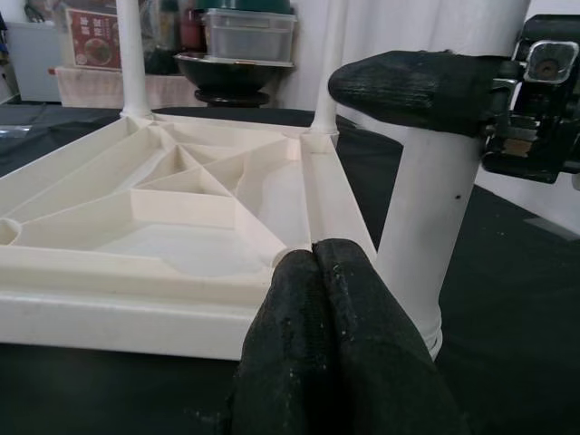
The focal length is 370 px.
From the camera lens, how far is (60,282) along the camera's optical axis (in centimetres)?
19.1

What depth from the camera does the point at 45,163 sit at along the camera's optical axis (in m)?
0.287

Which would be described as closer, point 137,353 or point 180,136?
point 137,353

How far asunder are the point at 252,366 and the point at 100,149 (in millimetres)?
390

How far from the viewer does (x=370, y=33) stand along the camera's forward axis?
0.731 meters

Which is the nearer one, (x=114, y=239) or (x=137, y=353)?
(x=137, y=353)

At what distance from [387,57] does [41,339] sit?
199 millimetres

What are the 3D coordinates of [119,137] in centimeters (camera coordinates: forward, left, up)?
(45.0, 21.5, 11.5)

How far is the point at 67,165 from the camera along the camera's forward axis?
309 millimetres

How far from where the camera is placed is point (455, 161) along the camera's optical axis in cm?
14.4

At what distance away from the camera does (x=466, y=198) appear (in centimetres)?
16.4

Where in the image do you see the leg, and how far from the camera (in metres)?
(420,217), 0.167 metres

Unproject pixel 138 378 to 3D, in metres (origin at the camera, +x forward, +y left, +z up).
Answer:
(0.179, 0.075, -0.070)

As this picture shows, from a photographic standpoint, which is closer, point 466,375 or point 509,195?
point 466,375

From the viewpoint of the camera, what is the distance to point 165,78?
1006mm

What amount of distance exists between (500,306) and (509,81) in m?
0.200

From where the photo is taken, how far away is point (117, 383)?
0.176 meters

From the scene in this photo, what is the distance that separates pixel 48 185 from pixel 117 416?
193 millimetres
